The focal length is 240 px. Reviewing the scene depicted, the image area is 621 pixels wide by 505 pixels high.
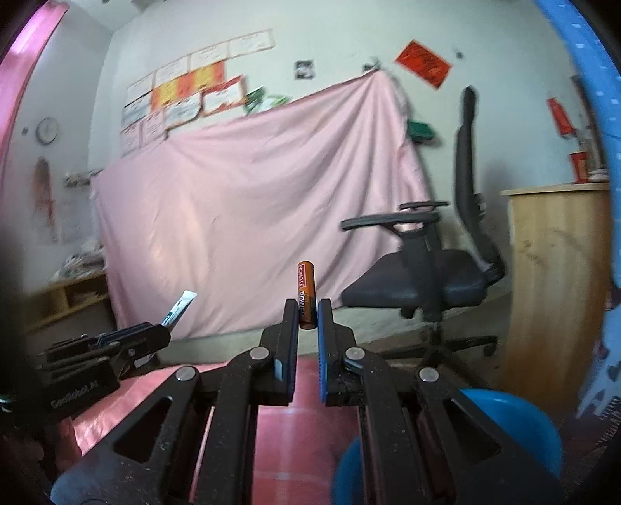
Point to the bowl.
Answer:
[516, 424]

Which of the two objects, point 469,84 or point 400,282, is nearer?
point 400,282

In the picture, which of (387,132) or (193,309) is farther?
(193,309)

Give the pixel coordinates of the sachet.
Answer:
(179, 307)

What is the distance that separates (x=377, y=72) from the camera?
0.994 m

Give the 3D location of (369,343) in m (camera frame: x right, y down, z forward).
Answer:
(0.337, 0.516, 1.184)

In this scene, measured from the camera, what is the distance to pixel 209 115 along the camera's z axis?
1.089 m

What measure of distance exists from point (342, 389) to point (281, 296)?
1094 millimetres

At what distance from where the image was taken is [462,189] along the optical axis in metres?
0.430

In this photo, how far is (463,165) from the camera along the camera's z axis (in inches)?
16.51

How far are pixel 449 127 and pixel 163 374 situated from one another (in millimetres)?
1561

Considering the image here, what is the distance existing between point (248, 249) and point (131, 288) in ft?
2.543

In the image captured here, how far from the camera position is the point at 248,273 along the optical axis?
1.138 m

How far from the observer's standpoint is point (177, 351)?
4.102 ft

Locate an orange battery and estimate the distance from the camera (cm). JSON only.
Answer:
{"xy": [306, 289], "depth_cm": 12.7}

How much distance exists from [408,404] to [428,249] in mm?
453

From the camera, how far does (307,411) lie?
0.230m

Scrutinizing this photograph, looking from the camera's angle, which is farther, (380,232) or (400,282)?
(380,232)

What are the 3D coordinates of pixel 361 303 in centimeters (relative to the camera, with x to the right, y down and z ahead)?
(14.6, 15.0, 62.1)

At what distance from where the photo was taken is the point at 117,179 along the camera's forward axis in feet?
3.523
